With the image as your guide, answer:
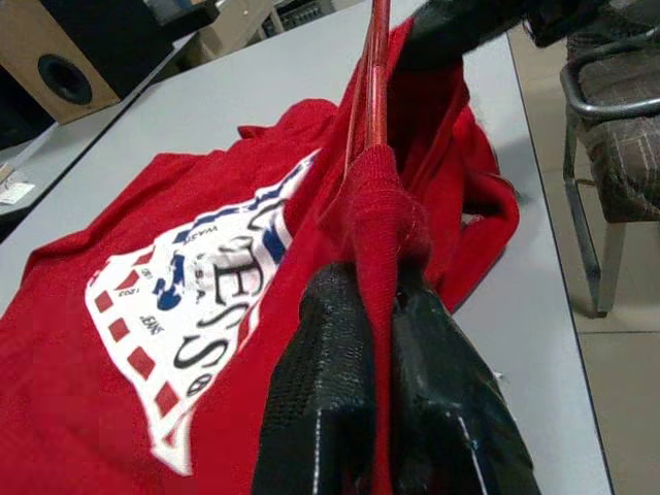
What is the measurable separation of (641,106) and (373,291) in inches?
32.82

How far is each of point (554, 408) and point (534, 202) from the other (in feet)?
0.416

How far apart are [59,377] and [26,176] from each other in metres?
0.690

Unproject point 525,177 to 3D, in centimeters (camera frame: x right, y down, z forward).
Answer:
(12.7, -4.7, 27.4)

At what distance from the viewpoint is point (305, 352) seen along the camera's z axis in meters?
0.063

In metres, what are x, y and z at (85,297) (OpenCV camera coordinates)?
(-0.205, 0.040, 0.350)

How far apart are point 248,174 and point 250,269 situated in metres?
0.113

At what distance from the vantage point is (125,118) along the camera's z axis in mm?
793

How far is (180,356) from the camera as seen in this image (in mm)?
252

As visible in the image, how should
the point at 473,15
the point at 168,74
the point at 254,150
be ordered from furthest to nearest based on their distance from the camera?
the point at 168,74 → the point at 254,150 → the point at 473,15

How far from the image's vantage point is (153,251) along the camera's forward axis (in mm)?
337

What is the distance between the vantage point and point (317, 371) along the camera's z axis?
0.058 meters

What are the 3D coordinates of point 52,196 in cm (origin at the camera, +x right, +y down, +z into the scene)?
(-44.4, -8.4, 66.7)

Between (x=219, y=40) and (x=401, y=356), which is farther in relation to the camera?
(x=219, y=40)

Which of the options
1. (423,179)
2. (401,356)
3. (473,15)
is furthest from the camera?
(423,179)

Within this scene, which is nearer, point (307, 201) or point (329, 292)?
point (329, 292)

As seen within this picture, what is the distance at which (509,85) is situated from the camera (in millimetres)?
353

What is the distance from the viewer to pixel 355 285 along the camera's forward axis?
0.240 feet

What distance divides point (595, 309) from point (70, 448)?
995 millimetres

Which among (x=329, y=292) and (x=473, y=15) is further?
(x=473, y=15)

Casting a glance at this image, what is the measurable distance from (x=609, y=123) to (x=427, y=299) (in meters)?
0.807

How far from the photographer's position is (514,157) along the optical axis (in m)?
0.292

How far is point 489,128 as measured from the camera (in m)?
0.325
